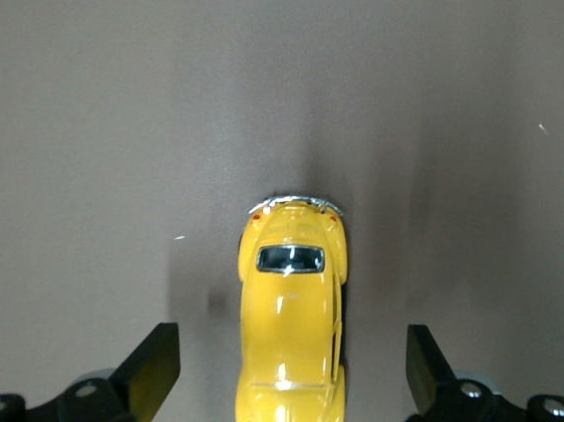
| jaw tip to the yellow beetle car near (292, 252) distance | 42 mm |
